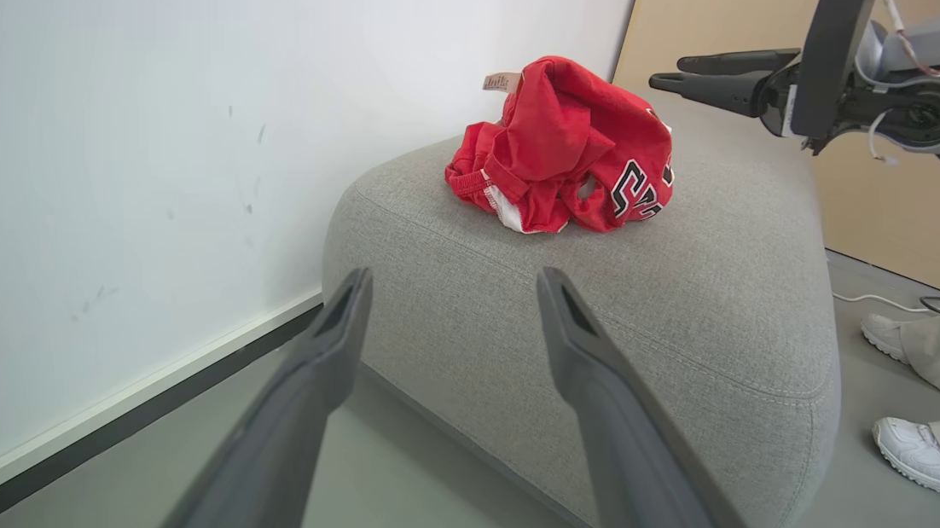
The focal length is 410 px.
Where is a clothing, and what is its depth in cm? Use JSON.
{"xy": [566, 165], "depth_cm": 36.1}
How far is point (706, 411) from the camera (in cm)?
31.8
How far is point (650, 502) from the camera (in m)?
0.067
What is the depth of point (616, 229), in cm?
41.4
